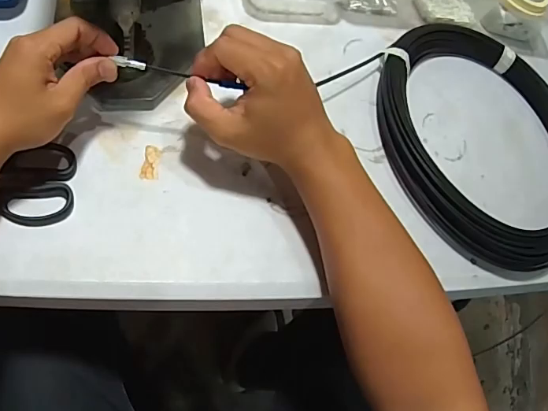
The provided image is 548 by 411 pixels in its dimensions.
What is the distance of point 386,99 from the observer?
47.8 cm

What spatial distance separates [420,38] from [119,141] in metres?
0.355

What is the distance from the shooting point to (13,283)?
13.29 inches

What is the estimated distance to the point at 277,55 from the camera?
345 millimetres

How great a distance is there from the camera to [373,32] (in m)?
0.548

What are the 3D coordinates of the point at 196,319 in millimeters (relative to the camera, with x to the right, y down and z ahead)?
(-173, 262, 1086)

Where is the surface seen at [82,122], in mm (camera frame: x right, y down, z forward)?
(-171, -77, 409)

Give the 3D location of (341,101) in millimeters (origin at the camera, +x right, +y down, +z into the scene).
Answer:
(72, -106, 492)

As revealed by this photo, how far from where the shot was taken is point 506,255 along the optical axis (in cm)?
45.1

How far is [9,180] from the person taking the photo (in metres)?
0.367

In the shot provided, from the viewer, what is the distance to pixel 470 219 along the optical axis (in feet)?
1.435

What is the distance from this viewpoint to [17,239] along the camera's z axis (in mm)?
349

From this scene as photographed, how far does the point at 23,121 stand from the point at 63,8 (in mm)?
199

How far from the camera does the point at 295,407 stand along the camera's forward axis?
1.782 ft

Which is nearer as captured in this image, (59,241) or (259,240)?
(59,241)

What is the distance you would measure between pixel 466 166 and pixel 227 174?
265mm

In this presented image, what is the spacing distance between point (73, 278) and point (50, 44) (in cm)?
18.1

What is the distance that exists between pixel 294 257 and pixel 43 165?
0.228 metres

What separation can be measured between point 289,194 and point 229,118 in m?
0.101
